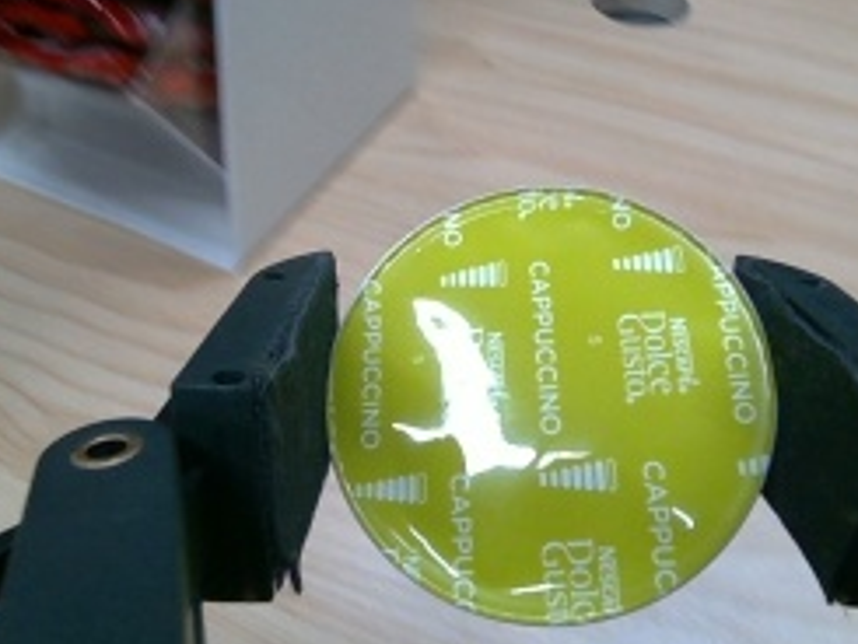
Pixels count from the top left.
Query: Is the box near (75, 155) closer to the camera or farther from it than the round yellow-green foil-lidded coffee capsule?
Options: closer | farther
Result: farther
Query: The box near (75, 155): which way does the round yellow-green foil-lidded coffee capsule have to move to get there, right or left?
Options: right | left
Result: left
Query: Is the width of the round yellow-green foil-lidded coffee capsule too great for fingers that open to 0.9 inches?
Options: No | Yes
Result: Yes
